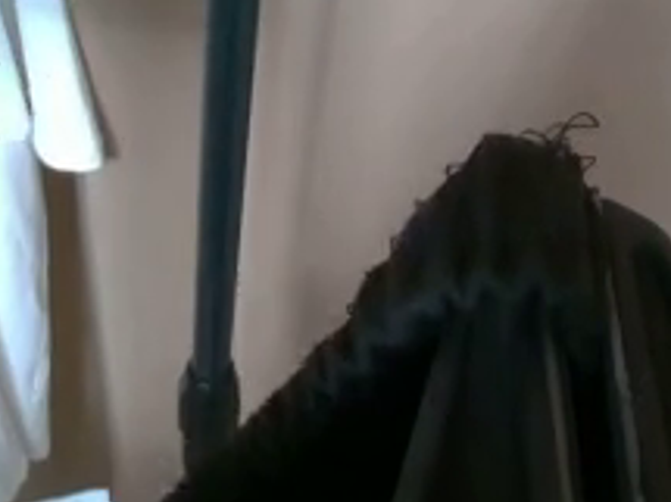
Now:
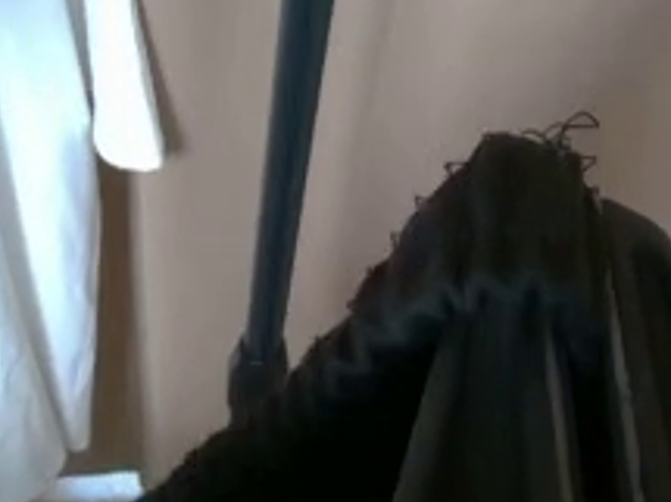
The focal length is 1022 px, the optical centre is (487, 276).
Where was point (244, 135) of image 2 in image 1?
[197, 148]
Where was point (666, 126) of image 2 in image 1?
[618, 128]
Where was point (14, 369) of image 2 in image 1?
out of view
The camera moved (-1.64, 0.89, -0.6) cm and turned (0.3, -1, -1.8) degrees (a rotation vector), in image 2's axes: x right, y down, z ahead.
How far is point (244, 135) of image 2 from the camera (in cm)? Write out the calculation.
Same point in image 1: (197, 148)
Lens distortion: small
Without the rotation = (197, 148) rotated by (-0.3, 1, 1.8) degrees = (220, 145)
Disparity in x = 220 − 244 = -24 px
Pixels from centre = 220 − 487 = -267 px
Depth = (focal length × move right − pixels from centre × move ahead) ÷ disparity = (1022 × (-1.64) − (-267) × (-0.6)) ÷ (-24) = (-1676.08 − 160.2) ÷ (-24) = -1836.28 ÷ (-24) = 76.5 cm
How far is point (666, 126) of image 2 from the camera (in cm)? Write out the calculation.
Same point in image 1: (618, 128)
Lens distortion: small
Without the rotation = (618, 128) rotated by (-0.3, 1, 1.8) degrees = (641, 138)
Disparity in x = 641 − 666 = -25 px
Pixels from centre = 641 − 487 = 154 px
Depth = (focal length × move right − pixels from centre × move ahead) ÷ disparity = (1022 × (-1.64) − 154 × (-0.6)) ÷ (-25) = (-1676.08 − (-92.4)) ÷ (-25) = -1583.68 ÷ (-25) = 63.3 cm
